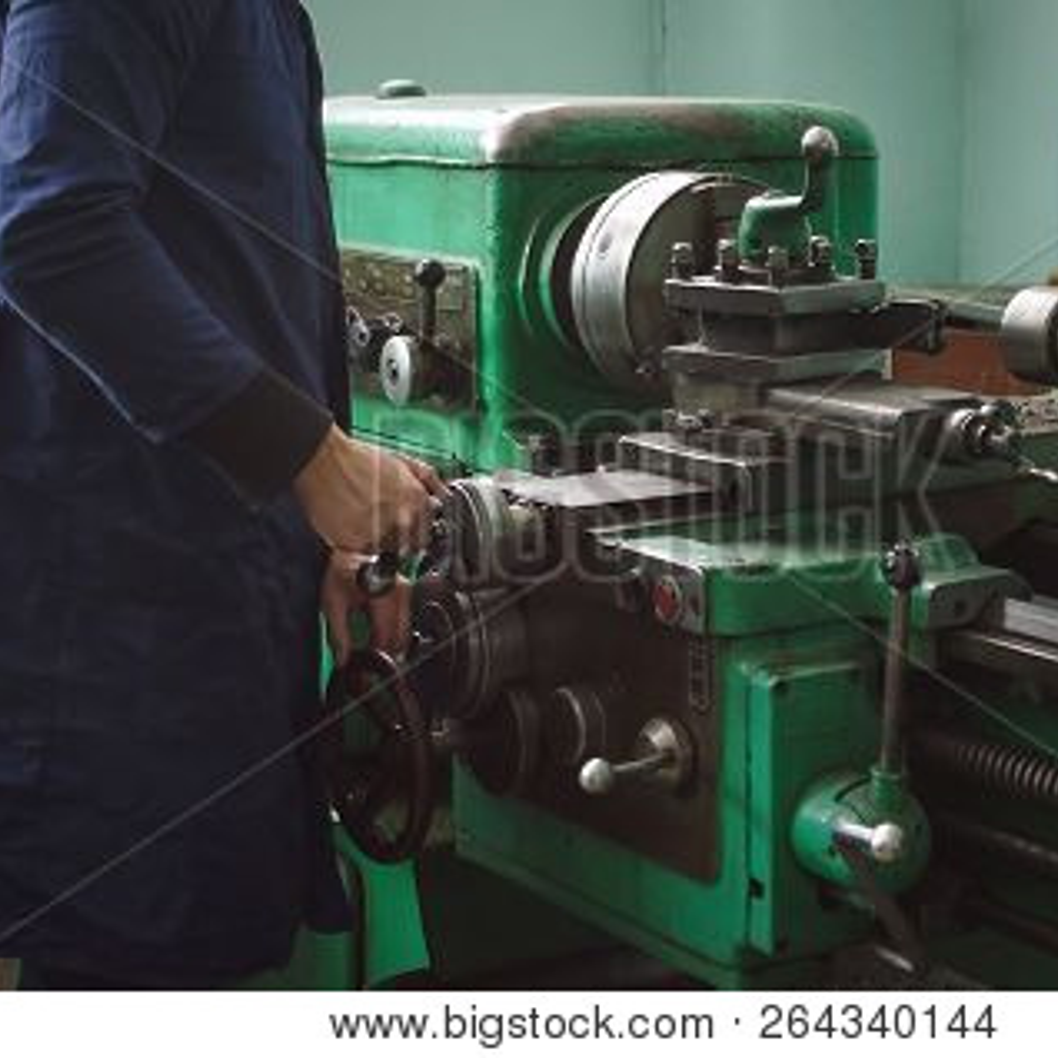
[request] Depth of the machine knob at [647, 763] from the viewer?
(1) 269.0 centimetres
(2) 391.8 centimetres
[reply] 1
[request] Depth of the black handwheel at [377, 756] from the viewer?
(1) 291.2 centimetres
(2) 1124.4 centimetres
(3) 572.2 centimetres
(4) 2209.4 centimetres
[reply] 1
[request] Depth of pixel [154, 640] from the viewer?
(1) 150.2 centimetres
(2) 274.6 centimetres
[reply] 2
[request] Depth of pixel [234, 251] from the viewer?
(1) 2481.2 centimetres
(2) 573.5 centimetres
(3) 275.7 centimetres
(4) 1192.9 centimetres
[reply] 3
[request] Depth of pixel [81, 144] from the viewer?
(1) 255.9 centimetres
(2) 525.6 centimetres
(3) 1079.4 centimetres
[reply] 1
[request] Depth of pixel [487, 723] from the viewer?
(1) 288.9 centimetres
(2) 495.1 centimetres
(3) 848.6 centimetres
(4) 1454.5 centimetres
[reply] 1
